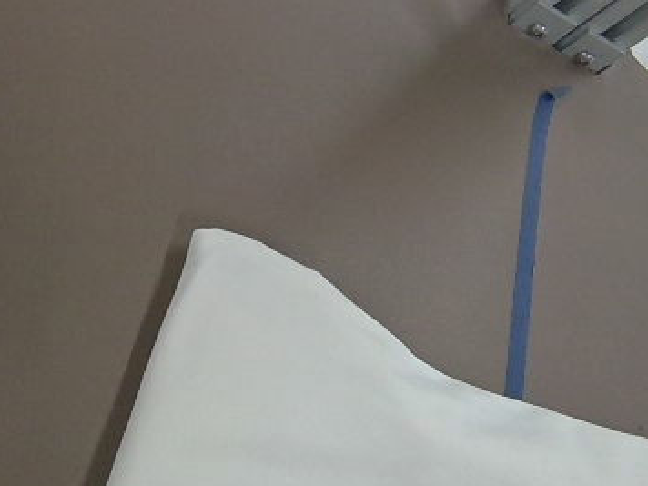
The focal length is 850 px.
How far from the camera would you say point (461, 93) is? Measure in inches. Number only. 16.7
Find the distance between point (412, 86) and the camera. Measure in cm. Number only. 41.0
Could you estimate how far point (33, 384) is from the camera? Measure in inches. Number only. 10.8
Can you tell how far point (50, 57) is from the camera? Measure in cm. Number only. 31.8
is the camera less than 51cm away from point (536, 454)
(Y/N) Y
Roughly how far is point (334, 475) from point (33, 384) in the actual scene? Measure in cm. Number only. 11.6
